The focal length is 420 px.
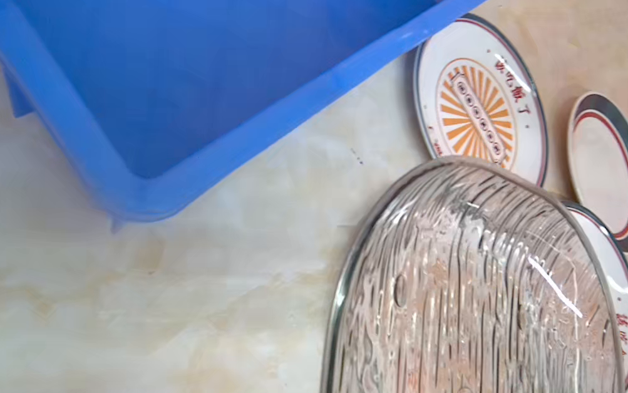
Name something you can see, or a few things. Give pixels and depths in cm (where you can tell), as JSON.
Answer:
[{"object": "sunburst plate", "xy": [481, 108], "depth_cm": 39.9}, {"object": "blue plastic bin", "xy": [181, 11], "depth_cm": 25.3}, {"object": "clear ribbed glass plate", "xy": [475, 368]}]

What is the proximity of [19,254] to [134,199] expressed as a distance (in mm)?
105

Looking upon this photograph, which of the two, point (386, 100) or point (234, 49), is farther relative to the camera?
point (386, 100)

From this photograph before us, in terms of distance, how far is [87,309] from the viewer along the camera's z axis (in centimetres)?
20.7

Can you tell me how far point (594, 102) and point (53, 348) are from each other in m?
0.578

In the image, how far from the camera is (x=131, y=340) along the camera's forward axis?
214mm

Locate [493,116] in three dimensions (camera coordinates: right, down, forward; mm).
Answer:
(173, -72, 406)

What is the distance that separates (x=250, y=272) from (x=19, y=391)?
0.122 meters

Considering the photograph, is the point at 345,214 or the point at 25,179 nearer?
the point at 25,179

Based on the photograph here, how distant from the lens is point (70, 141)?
12.9 centimetres

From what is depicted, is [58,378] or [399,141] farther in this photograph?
[399,141]

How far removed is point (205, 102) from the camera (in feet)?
0.828

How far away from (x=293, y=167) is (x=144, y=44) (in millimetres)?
111

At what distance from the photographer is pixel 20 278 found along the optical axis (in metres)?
0.196

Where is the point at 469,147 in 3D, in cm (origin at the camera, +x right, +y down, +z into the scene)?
(14.1, -4.1, 37.9)

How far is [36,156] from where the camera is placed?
0.687 feet

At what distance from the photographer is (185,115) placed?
24.5cm

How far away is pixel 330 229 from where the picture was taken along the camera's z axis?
0.290 meters
